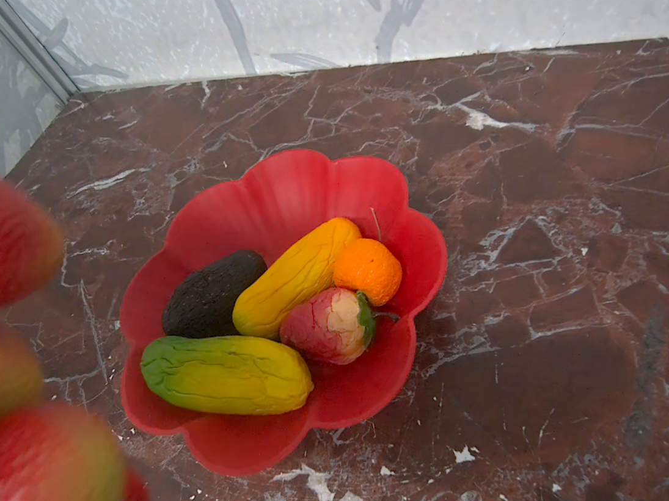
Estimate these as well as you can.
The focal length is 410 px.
- Two boxes are each made to snugly fit one item, the red flower-shaped fruit bowl @ [302, 188] or the small orange @ [366, 270]. Which box is made for the red flower-shaped fruit bowl @ [302, 188], the smaller box or the bigger box?
- the bigger box
- To put the rough dark avocado-like fruit @ [200, 308] at the image centre by sliding the object itself, should it move left or right?
- right
- With left and right reversed by mistake, which of the rough dark avocado-like fruit @ [200, 308] or the small orange @ [366, 270] would be picked as 'the one on the right'?
- the rough dark avocado-like fruit
